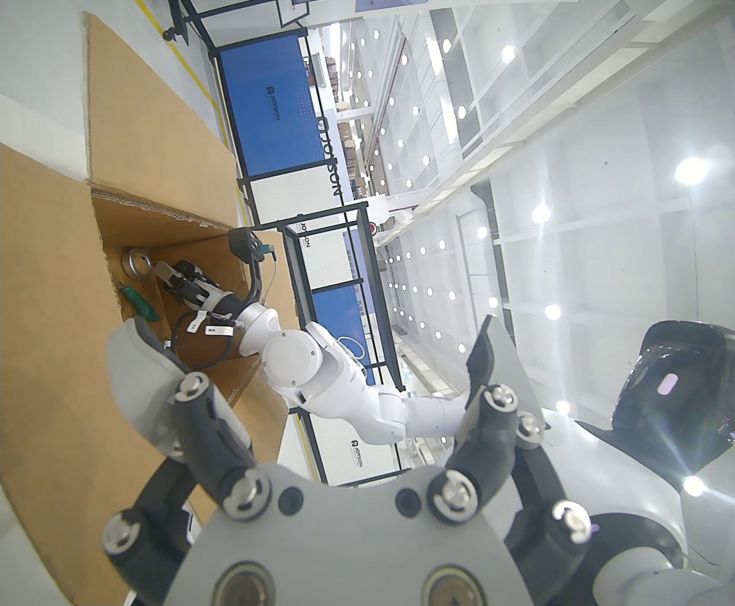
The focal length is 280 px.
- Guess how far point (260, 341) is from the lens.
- 0.37 metres
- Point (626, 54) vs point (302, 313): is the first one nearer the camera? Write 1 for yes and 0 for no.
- 0
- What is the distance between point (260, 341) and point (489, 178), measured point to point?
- 5.59 metres
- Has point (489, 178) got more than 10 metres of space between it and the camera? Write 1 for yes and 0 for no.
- 0
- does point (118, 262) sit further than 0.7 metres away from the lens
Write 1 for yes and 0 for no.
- 0
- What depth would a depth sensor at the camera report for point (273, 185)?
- 3.05 metres
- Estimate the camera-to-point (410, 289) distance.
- 6.85 metres
